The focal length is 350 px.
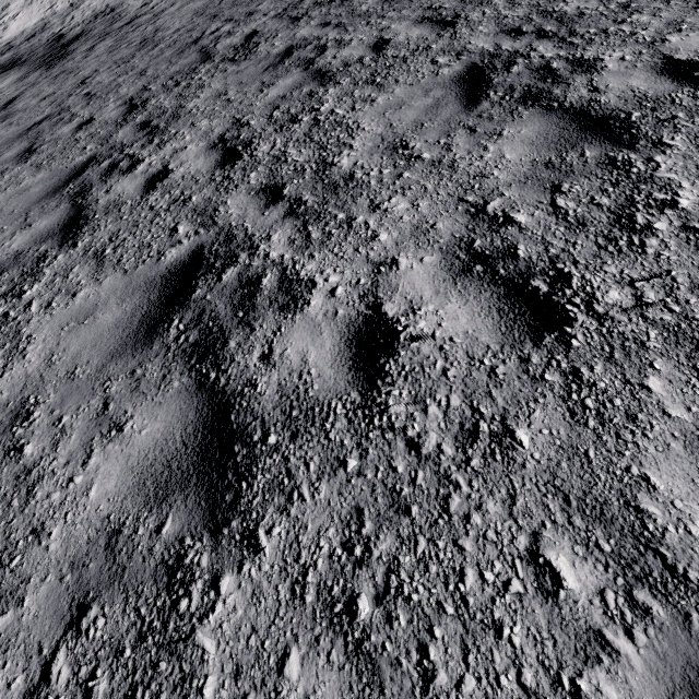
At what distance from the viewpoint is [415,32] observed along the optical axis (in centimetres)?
554

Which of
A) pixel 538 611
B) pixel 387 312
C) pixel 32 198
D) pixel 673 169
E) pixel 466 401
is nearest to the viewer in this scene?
pixel 538 611

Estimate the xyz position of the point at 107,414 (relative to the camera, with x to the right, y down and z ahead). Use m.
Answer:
(-1.71, 0.46, 2.47)

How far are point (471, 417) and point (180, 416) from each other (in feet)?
6.00

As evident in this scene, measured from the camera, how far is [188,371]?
2.53m

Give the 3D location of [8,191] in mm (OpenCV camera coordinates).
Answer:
(-5493, -2540, 5625)

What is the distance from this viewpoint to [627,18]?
4.20 m

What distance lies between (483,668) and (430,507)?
1.94 ft

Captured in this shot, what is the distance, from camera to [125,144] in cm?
561

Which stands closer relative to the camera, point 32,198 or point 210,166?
point 210,166

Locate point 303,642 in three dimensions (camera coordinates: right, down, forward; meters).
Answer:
(-0.20, 1.26, 1.50)

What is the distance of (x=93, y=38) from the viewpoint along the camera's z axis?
12.6 metres

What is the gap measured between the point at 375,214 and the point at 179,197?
8.29 ft

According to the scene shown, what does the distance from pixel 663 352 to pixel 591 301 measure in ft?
1.49

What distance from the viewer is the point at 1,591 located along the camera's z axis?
1919 mm

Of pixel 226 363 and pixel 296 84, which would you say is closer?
pixel 226 363

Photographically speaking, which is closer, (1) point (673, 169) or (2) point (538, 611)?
(2) point (538, 611)

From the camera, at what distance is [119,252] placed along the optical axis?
3.71 meters

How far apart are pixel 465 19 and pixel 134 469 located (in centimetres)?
735

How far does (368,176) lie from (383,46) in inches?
144

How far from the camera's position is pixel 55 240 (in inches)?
166

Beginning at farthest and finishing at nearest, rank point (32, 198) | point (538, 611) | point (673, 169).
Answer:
point (32, 198)
point (673, 169)
point (538, 611)

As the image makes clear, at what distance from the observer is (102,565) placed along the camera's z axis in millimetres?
1878
